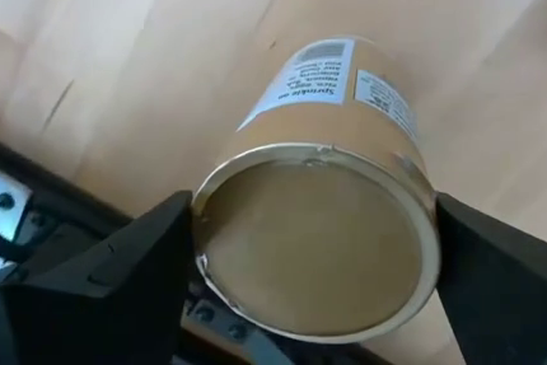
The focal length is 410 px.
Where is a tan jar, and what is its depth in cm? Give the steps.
Position in the image: (319, 224)
Edges: (200, 188), (431, 188)
Span in pixels = 431 - 200 = 231 px
Real span ~ 5.1 cm
Distance from the camera = focal length * real span / span in pixels = 410 * 5.1 / 231 = 9.1 cm
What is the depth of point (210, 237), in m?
0.098
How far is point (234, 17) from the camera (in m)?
0.189
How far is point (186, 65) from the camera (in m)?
0.200
